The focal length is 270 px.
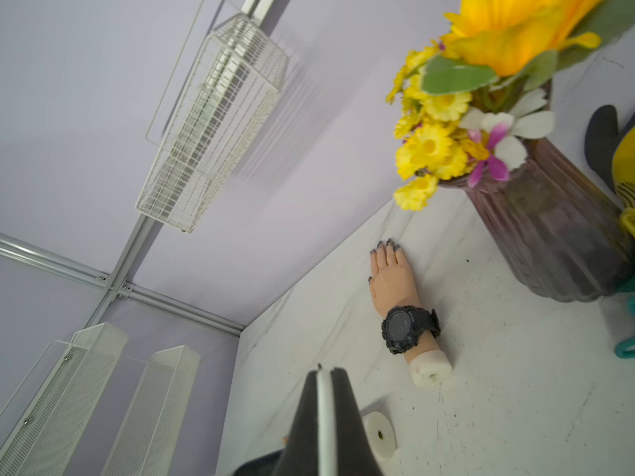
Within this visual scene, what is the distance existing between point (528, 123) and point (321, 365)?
1.624ft

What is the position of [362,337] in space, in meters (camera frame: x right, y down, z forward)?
(0.081, 0.164, 0.475)

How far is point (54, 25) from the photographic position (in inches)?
15.50

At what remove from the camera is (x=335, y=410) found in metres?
0.074

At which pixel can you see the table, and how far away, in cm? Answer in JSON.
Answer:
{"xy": [526, 392], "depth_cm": 26.7}

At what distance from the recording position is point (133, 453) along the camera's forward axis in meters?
0.603

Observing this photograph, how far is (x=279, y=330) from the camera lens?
0.716m

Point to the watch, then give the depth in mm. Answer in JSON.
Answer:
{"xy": [407, 327], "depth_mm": 339}

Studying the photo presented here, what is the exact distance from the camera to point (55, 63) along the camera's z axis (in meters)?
0.425

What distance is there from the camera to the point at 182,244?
70.2cm

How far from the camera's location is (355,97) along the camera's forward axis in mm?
467

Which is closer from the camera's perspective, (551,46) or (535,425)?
(551,46)

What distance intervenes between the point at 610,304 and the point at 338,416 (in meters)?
0.314

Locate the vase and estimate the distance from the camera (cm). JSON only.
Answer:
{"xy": [558, 239], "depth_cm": 21.3}

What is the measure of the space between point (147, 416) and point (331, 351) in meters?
0.488

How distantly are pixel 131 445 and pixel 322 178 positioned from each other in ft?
2.272

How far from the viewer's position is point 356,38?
41.3cm

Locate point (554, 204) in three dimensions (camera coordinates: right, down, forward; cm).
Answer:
(17.7, -2.4, 19.4)

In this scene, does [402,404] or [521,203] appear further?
[402,404]

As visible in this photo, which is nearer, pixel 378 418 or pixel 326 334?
pixel 378 418
